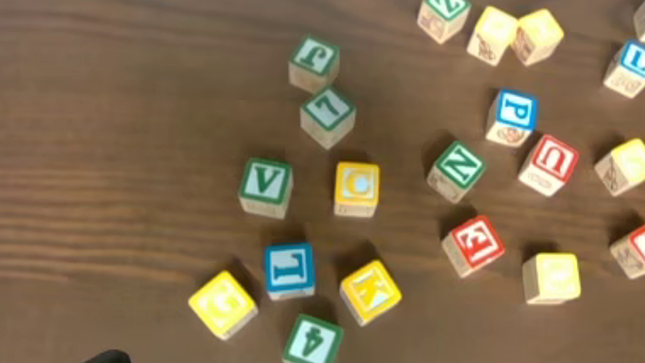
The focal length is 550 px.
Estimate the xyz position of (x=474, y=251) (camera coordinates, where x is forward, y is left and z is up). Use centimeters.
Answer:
(36.7, -10.4, -4.8)

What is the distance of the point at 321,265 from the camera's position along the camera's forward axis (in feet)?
1.292

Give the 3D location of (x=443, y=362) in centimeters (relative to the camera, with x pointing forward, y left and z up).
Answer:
(36.9, -8.4, -12.4)

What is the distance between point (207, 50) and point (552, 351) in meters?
0.350

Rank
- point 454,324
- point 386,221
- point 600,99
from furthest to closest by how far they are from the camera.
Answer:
1. point 600,99
2. point 386,221
3. point 454,324

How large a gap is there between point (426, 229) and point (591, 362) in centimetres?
15.1

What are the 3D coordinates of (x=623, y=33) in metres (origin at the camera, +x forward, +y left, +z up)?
(0.475, -0.277, 0.137)

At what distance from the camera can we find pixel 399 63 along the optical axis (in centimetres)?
45.7

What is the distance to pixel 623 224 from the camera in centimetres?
40.6

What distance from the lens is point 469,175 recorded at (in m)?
0.387

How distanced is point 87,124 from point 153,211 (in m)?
0.086

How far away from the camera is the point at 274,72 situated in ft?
1.481

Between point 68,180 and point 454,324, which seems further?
point 68,180

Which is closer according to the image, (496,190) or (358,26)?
(496,190)

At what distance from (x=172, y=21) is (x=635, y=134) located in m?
0.396

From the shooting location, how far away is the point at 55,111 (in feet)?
1.431

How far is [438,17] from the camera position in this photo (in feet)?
1.455

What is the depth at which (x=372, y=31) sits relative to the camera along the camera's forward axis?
0.469m

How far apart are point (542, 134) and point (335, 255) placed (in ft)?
0.647

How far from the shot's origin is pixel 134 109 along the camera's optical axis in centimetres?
43.7

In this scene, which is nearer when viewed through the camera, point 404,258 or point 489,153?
point 404,258

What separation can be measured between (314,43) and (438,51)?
110 mm

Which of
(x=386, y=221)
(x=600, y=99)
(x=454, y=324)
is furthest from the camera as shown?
(x=600, y=99)
